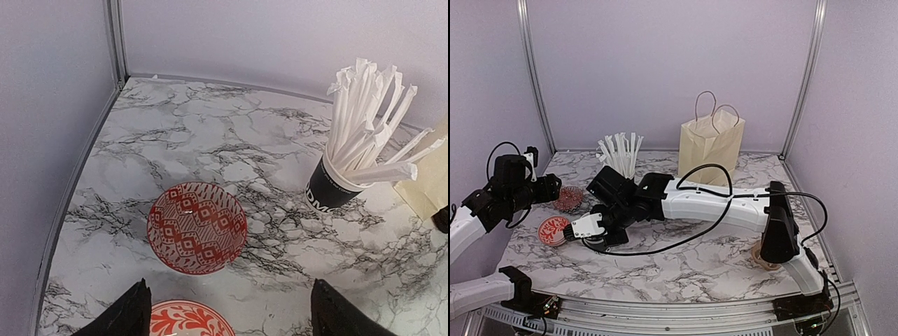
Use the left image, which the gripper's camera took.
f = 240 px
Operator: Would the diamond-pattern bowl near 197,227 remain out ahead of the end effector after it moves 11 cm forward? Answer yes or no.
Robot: Yes
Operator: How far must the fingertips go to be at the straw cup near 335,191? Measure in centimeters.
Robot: About 25.2 cm
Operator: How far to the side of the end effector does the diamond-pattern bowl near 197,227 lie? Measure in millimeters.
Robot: Left: 44 mm
